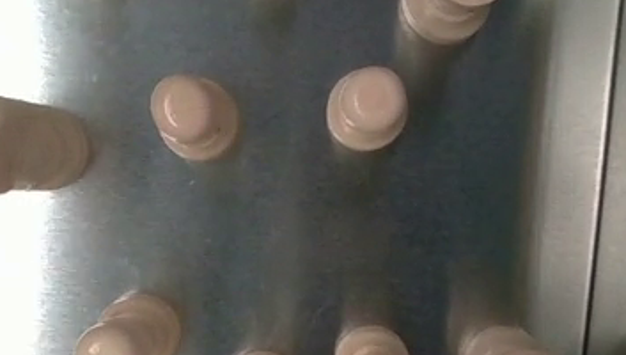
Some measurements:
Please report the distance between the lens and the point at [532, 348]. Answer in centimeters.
14.2 centimetres
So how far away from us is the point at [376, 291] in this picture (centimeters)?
15.9 centimetres
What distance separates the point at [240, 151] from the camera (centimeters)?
15.9 centimetres
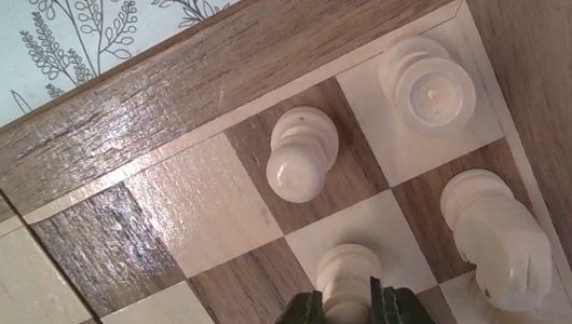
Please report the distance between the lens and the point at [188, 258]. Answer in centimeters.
12.5 centimetres
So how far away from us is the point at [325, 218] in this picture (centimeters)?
11.7 centimetres
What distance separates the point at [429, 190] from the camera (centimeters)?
11.1 centimetres
